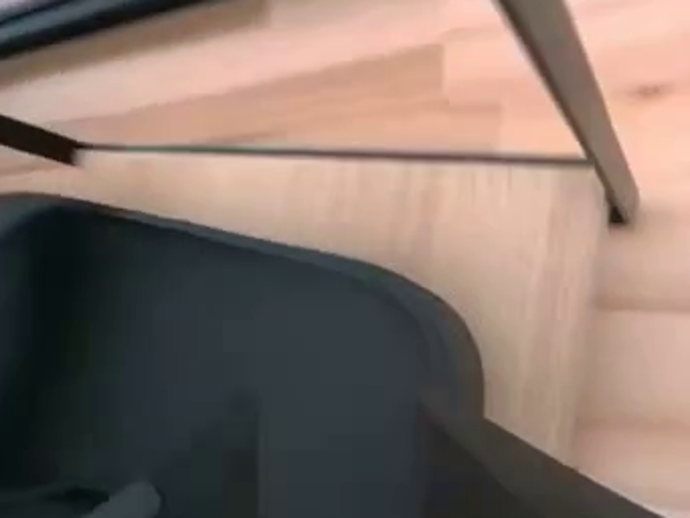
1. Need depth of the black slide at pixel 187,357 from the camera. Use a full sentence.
From where the picture was taken, the black slide at pixel 187,357 is about 19.0 cm away.
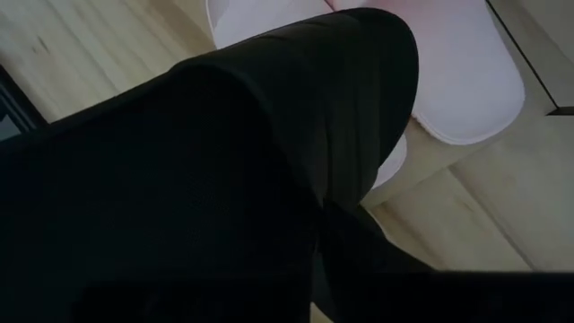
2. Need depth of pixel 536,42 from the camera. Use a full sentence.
From where the picture was taken, pixel 536,42 is about 26.0 cm away.
